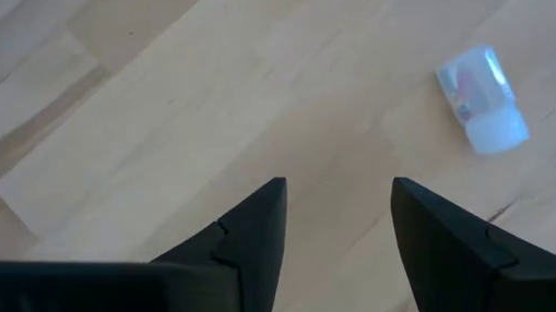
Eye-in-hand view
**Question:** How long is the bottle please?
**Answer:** About 72 millimeters

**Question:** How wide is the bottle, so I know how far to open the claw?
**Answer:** About 43 millimeters

